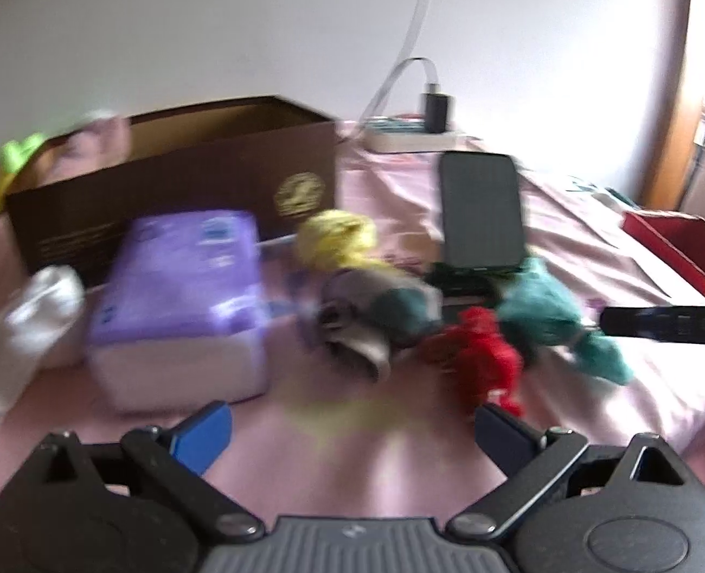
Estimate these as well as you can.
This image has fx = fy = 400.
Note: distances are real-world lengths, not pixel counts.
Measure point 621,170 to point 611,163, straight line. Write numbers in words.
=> Eight centimetres.
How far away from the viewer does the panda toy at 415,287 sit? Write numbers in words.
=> Not in view.
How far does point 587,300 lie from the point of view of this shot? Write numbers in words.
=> Thirty-three centimetres.
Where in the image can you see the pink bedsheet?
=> 383,458
